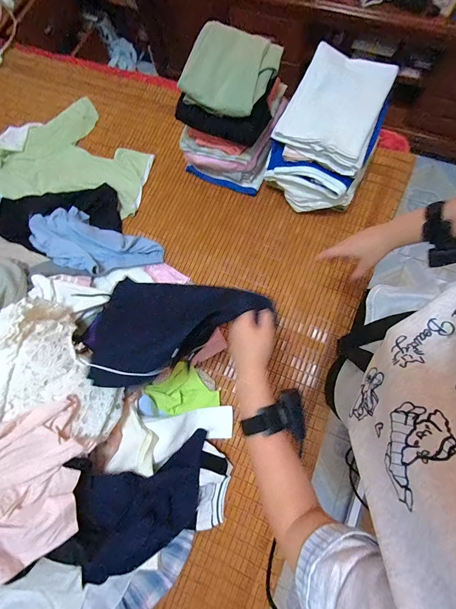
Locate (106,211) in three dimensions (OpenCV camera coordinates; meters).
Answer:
(-0.404, -0.310, 0.939)

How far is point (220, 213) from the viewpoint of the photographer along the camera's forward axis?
3.040 feet

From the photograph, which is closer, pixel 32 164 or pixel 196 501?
pixel 196 501

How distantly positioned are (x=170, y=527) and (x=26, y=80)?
167.9 centimetres

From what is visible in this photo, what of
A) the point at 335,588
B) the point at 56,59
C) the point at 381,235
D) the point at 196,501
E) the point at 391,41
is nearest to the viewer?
the point at 335,588

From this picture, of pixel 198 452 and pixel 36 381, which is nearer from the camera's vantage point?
pixel 36 381

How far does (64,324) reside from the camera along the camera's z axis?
2.136 feet

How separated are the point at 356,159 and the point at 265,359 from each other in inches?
22.15

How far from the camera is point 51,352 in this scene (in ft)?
1.907

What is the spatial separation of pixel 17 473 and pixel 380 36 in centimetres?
198.1

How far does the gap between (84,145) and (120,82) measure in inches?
11.04

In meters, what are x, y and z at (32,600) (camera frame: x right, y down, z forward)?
(-0.458, 0.693, 0.660)

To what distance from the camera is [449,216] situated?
41.2 cm

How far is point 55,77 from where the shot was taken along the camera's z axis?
1126 millimetres

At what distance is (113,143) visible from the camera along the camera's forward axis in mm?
1051

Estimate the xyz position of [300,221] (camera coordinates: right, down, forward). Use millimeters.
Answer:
(233, -266, 903)

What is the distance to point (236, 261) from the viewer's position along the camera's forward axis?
2.891ft

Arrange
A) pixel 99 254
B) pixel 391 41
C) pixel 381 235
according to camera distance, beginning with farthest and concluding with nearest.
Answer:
1. pixel 391 41
2. pixel 99 254
3. pixel 381 235

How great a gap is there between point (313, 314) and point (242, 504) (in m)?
0.538

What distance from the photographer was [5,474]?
47.9cm

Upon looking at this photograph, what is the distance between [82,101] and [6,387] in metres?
1.093

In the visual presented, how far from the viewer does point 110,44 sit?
68.12 inches
